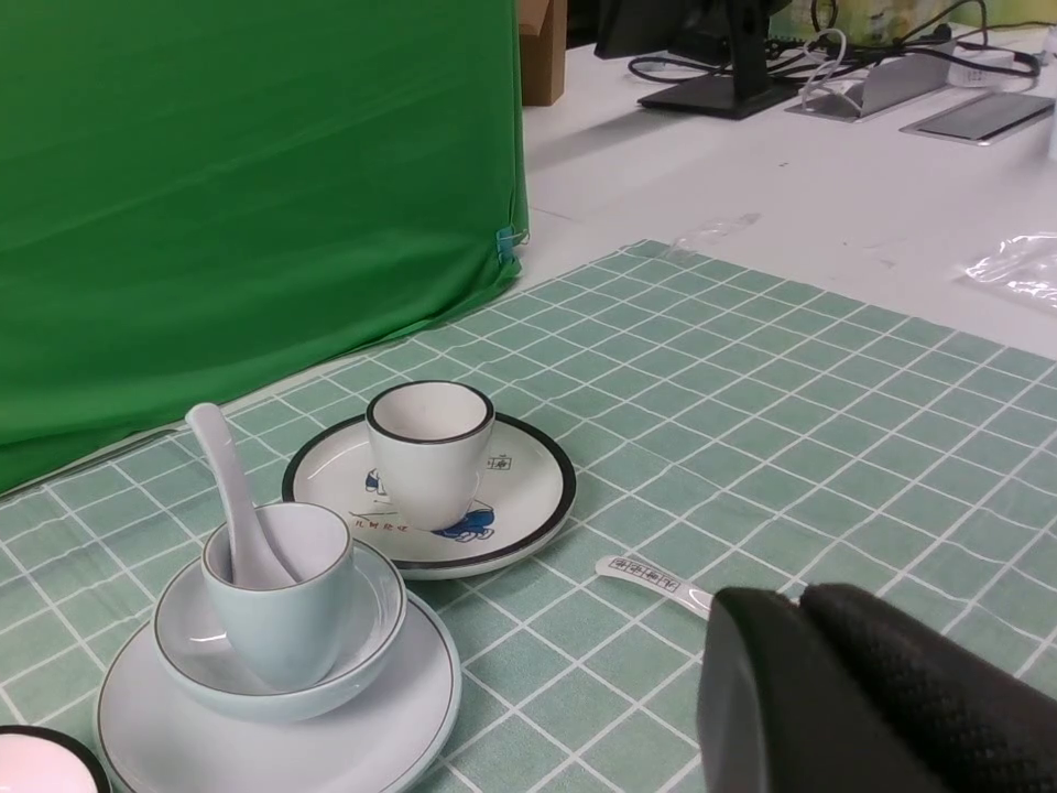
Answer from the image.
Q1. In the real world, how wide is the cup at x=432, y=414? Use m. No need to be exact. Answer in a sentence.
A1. The true width of the cup at x=432, y=414 is 0.07m.

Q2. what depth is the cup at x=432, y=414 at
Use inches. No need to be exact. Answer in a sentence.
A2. Seen from the camera, the cup at x=432, y=414 lies at a depth of 24in.

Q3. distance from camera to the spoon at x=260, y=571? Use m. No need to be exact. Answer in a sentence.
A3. From the viewpoint of this photo, the spoon at x=260, y=571 is 0.50m away.

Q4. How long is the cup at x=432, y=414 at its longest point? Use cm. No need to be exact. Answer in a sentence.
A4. Measured along its longest side, the cup at x=432, y=414 is about 9cm.

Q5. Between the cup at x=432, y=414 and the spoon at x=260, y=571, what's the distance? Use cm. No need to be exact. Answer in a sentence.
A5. The distance separating the cup at x=432, y=414 and the spoon at x=260, y=571 is roughly 17cm.

